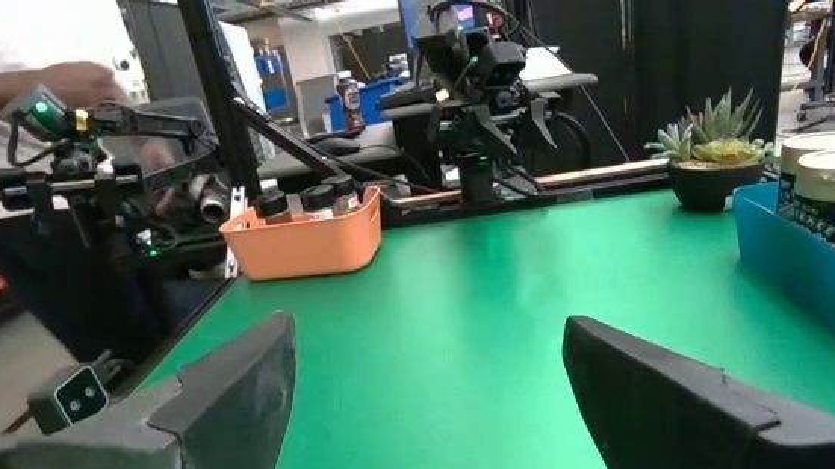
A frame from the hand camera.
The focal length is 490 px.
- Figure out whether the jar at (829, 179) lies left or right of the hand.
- The answer is right.
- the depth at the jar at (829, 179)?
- It's about 13.9 in away.
